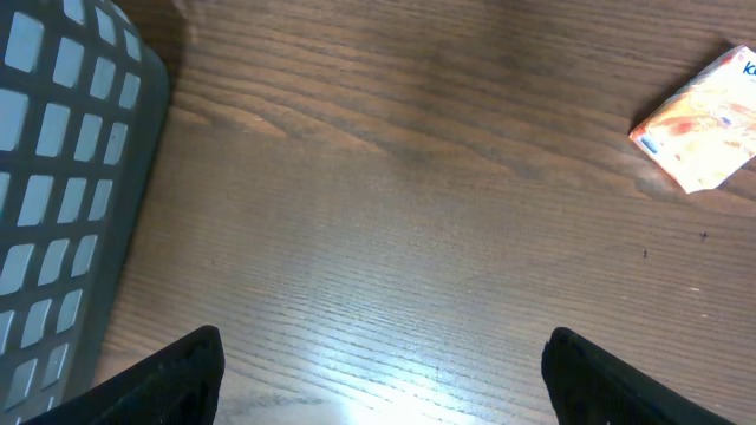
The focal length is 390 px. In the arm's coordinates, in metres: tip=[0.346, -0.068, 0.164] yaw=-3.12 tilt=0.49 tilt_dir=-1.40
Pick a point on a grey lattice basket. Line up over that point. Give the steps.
Grey lattice basket: pixel (83, 74)
Where the gripper would land: (399, 268)
Error right in the image: about -0.165 m
Error up in the image: about 0.108 m
Image right, in the arm's axes = (cos(yaw), sin(yaw)) = (cos(-3.12), sin(-3.12)) = (-1.000, -0.022)
Image up, in the arm's axes = (-sin(yaw), cos(yaw)) = (0.022, -1.000)
Move = error right * image right + error up * image up = -0.165 * (-1.000, -0.022) + 0.108 * (0.022, -1.000) = (0.167, -0.104) m
Goal = tip + move = (0.346, -0.068) + (0.167, -0.104) = (0.513, -0.172) m
Length of the move = sqrt(0.167^2 + (-0.104)^2) = 0.197 m
Already lined up (within 0.02 m)? 0.197 >= 0.02, so no
